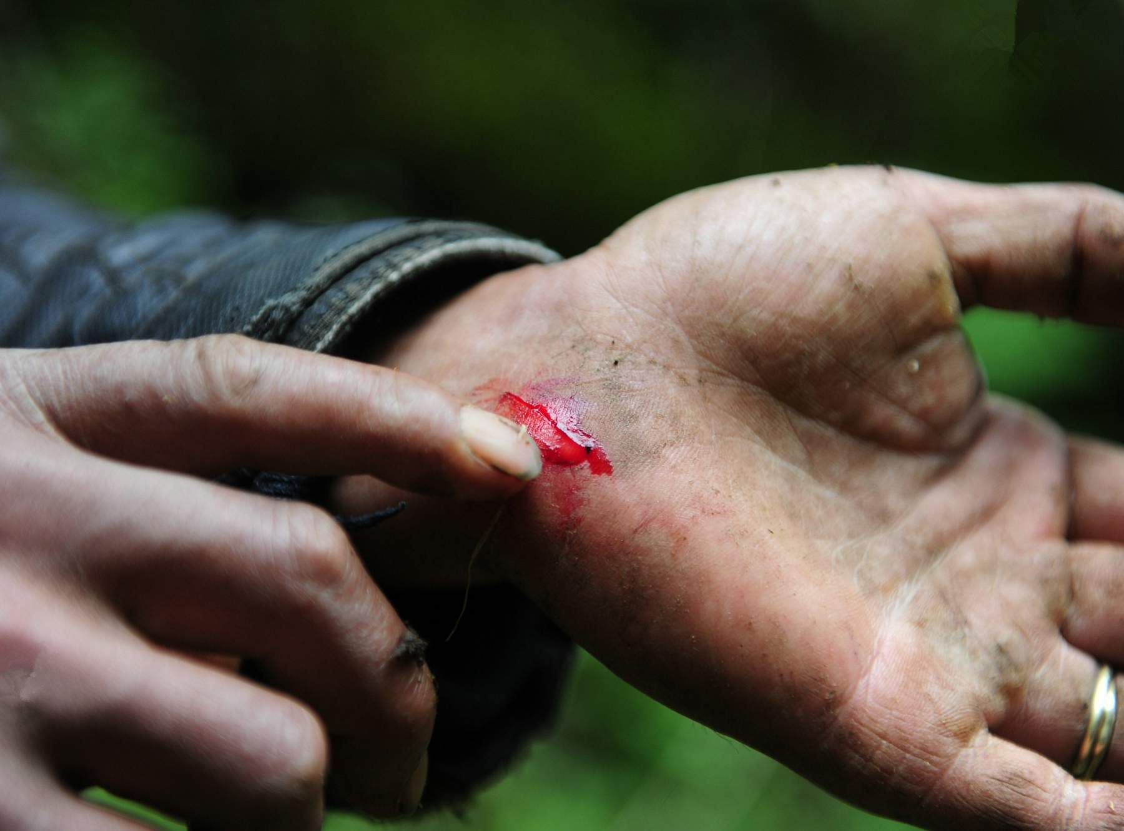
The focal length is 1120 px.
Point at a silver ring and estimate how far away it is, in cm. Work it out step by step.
Position in the image: (1097, 725)
Endpoints: (1084, 778), (1111, 667)
Apparent span = sqrt((1111 - 1084)**2 + (778 - 667)**2) = 114 px
True span ~ 2.0 cm
Distance from the camera = focal length * true span / apparent span = 1120 * 2.0 / 114 = 19.6 cm
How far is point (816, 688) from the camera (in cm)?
18.3
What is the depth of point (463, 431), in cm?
16.4
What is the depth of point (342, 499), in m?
0.20
